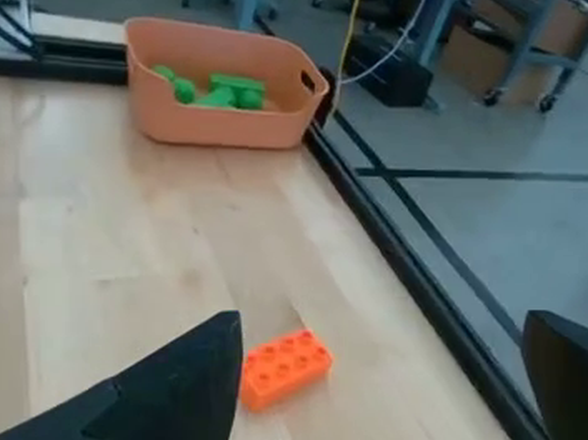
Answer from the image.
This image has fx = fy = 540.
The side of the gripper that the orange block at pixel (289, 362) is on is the left.
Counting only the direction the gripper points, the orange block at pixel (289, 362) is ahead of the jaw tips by 8.1 inches.
